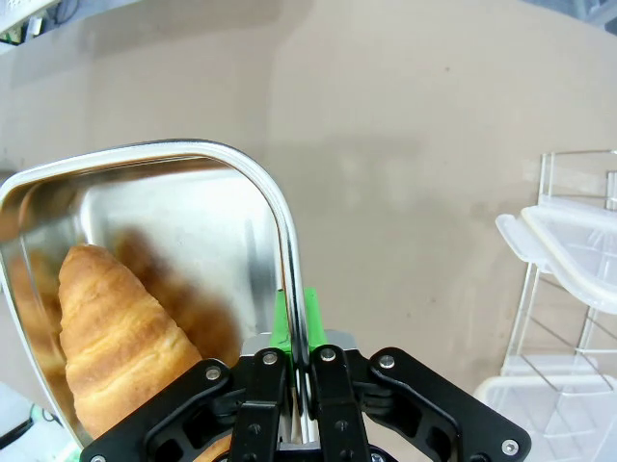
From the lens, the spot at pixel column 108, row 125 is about 33.2 cm away.
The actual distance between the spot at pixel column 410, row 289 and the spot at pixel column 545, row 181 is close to 16.5 cm.
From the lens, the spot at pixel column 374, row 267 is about 30.8 cm away.
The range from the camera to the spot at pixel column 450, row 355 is 30.7 cm.
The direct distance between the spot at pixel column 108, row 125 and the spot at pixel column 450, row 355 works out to 43.1 cm.
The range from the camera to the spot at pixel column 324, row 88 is 29.3 cm.
